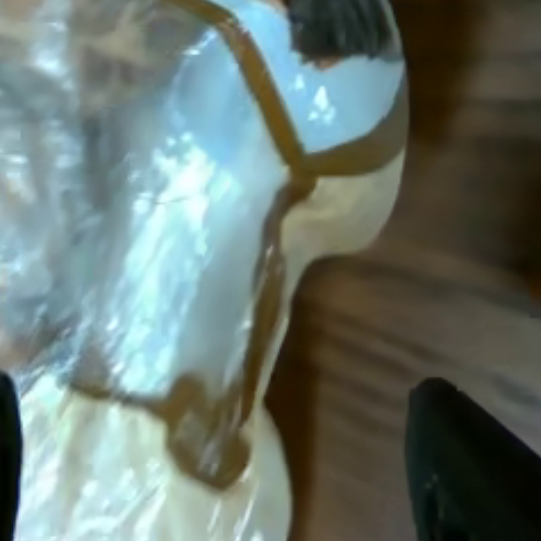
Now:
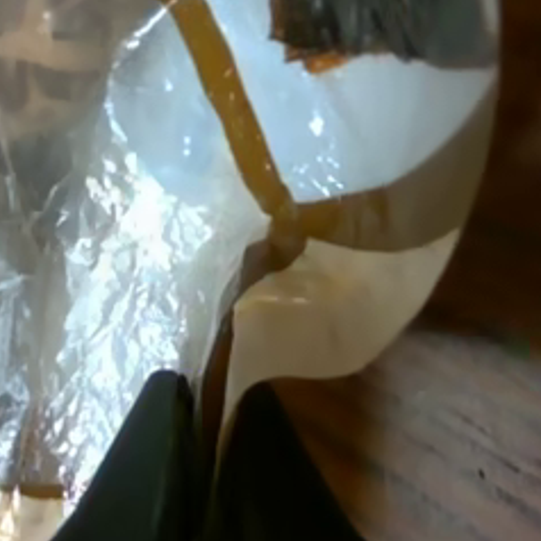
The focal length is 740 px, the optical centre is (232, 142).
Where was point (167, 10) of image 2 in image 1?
moved
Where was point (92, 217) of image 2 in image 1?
moved
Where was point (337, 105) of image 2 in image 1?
moved
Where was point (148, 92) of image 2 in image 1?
moved
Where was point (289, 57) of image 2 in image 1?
moved
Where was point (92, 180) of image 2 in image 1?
moved
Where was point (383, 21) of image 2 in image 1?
moved
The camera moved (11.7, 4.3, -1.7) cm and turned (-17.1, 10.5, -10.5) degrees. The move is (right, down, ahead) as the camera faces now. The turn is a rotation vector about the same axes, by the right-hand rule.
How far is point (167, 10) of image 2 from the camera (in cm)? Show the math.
In image 1: it moved, so can't triangulate
Depth: about 8.9 cm
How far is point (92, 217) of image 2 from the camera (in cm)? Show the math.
In image 1: it moved, so can't triangulate
Depth: about 10.3 cm
